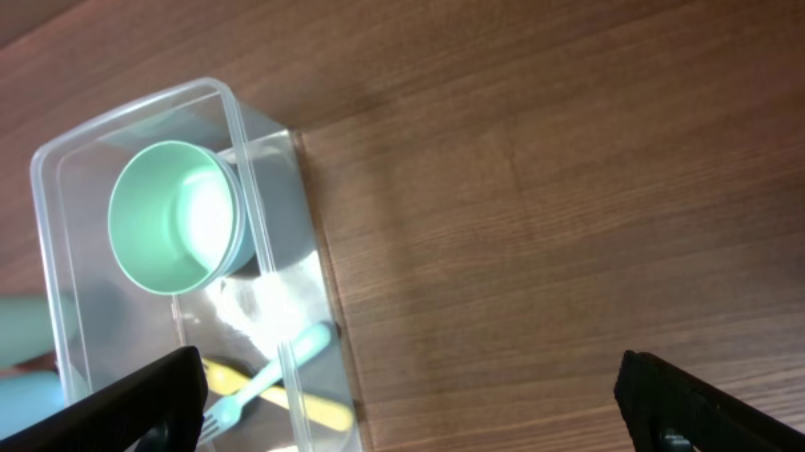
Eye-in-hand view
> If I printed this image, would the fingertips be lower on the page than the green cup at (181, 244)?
yes
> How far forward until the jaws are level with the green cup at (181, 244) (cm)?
25.9 cm
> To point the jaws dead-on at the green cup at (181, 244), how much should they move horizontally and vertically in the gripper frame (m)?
left: 0.214 m; down: 0.114 m
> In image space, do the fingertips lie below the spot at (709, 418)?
no
